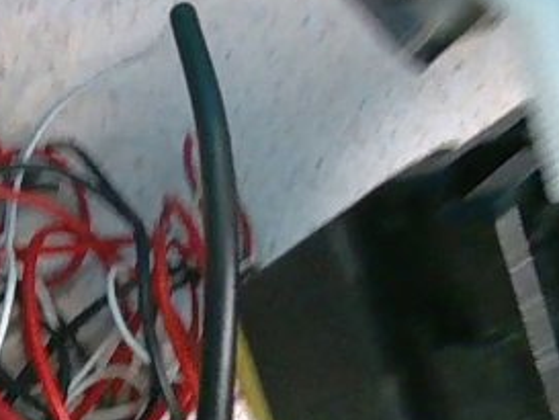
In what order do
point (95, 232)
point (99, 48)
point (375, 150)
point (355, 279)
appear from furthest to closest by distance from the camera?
1. point (375, 150)
2. point (99, 48)
3. point (95, 232)
4. point (355, 279)

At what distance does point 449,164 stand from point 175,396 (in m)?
0.126

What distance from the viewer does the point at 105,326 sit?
25.0 cm

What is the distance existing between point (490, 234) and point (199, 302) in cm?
15.2

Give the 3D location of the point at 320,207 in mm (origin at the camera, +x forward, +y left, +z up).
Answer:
(320, -16, 1)

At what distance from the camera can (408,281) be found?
0.522ft

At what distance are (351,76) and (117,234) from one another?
147 millimetres

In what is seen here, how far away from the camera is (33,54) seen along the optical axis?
0.280 metres

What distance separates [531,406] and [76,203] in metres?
0.175

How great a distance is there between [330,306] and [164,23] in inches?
7.59

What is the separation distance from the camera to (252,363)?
0.180 m

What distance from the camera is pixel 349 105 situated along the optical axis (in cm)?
35.4

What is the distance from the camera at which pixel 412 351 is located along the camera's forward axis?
16.1 cm

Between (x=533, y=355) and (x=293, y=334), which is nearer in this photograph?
(x=533, y=355)

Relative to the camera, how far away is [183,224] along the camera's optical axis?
27.5 cm

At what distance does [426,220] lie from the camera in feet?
0.490

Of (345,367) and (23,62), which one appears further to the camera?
(23,62)

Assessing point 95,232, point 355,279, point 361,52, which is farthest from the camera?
point 361,52

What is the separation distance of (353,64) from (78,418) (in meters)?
0.209

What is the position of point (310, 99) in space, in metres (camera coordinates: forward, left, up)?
(0.343, -0.013, 0.047)

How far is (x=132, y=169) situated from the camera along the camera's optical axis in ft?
0.925

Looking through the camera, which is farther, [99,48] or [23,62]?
[99,48]

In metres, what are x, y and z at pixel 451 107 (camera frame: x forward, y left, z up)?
(0.390, -0.082, 0.049)
